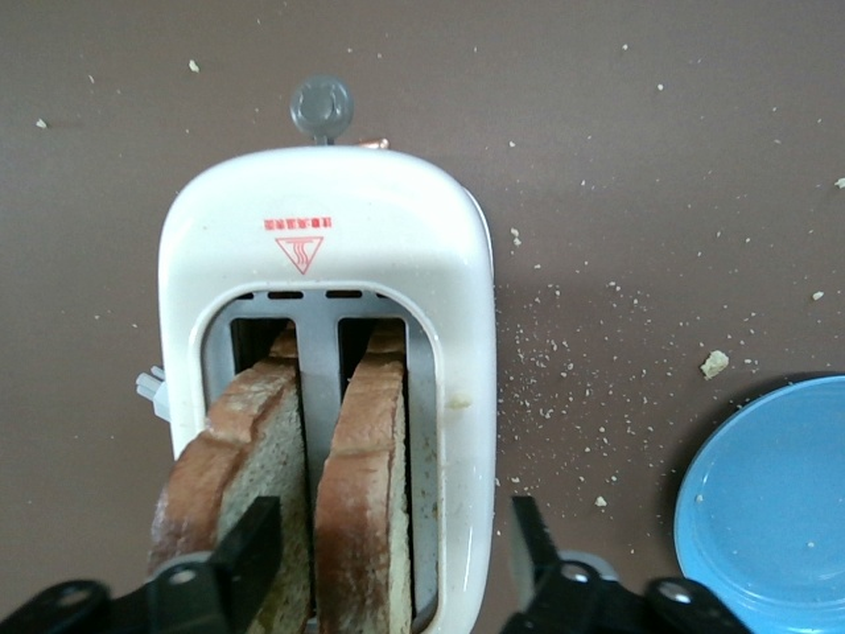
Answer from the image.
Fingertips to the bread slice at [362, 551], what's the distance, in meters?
0.039
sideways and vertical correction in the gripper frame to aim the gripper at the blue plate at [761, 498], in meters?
0.238 to the right / 0.073 down
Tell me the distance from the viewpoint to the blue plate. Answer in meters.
0.345
